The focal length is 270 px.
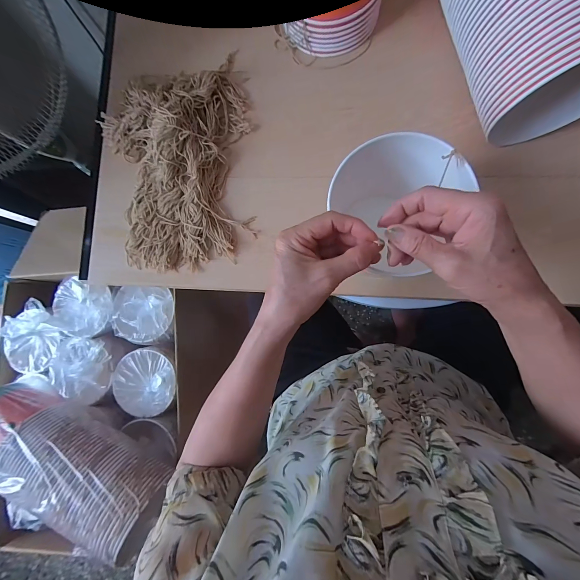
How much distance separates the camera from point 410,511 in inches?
7.68

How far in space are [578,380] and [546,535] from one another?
13.5cm

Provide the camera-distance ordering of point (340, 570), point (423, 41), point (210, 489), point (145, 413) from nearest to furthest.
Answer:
1. point (340, 570)
2. point (210, 489)
3. point (423, 41)
4. point (145, 413)

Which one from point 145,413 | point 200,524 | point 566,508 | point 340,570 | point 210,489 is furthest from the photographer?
point 145,413

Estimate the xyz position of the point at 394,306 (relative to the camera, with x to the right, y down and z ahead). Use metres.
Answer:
(0.162, 0.025, 0.425)

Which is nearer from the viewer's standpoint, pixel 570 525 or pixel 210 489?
pixel 570 525

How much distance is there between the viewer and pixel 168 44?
0.629 meters

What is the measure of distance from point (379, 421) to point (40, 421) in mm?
699

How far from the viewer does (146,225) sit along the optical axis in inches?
18.29

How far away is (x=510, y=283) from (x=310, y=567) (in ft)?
0.772

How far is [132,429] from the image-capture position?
671 millimetres

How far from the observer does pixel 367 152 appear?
1.112 feet

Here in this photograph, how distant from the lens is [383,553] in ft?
0.579

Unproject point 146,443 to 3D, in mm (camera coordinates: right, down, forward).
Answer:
(-355, 381, 679)

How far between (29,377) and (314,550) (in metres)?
0.876

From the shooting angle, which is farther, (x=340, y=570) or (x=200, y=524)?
(x=200, y=524)

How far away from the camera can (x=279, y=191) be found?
1.770ft

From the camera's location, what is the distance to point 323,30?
447 millimetres

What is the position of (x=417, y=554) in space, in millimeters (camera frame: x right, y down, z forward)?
(83, 171, 177)

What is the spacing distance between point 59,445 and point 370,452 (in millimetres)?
640

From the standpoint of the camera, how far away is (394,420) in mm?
294

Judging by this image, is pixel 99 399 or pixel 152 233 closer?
pixel 152 233
